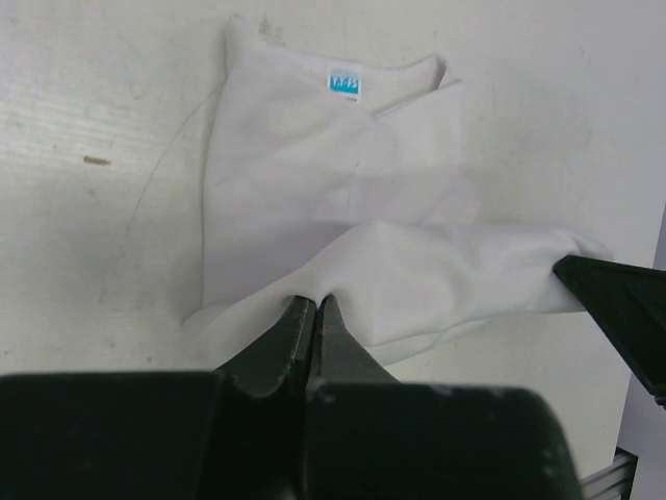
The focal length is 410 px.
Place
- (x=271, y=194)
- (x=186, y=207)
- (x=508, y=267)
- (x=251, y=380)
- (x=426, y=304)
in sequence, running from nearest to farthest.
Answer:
(x=251, y=380) < (x=426, y=304) < (x=508, y=267) < (x=186, y=207) < (x=271, y=194)

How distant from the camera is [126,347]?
23.5 cm

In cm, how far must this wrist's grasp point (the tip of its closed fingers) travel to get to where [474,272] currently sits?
9.7

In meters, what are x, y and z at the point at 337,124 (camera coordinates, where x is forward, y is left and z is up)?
(0.284, -0.005, 0.090)

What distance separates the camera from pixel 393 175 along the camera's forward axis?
31.6 centimetres

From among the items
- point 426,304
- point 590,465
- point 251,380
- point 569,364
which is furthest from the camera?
point 590,465

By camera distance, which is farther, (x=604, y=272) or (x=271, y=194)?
(x=271, y=194)

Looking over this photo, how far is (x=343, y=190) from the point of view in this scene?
0.294 metres

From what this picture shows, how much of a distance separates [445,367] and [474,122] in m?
0.223

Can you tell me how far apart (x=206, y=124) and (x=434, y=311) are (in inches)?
6.56

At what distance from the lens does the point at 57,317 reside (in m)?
0.215

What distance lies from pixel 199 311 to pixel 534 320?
366 millimetres

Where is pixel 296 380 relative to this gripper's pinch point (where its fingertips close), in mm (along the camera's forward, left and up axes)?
(-76, 1, -5)

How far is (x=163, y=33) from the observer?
0.221 m

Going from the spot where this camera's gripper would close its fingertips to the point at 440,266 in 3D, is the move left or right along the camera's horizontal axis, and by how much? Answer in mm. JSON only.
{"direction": "right", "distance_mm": 58}

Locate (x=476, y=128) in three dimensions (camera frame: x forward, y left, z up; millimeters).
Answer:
(356, -127, 110)

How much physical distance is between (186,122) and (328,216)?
0.109 m

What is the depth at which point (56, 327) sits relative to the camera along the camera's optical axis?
0.708 feet

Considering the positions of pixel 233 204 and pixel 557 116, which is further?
pixel 557 116

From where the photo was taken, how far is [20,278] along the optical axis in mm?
205

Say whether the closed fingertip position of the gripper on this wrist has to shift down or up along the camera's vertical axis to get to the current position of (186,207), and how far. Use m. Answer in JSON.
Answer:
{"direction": "up", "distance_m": 0.045}

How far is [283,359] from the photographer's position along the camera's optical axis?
3.34 inches

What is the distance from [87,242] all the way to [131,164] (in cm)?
4.8

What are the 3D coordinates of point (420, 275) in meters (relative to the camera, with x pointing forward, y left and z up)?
(0.191, -0.042, -0.010)

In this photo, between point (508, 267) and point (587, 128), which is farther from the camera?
point (587, 128)

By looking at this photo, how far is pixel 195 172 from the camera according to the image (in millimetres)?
241

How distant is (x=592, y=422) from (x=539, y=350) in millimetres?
207
